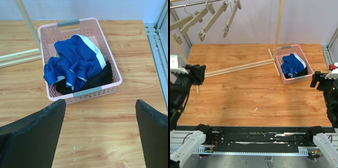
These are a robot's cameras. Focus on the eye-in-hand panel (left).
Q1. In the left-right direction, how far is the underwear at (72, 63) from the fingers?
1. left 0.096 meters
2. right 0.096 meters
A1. 1

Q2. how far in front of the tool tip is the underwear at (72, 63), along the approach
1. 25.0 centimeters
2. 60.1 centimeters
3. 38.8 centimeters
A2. 1

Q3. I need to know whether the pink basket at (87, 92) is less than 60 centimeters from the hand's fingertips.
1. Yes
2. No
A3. 1

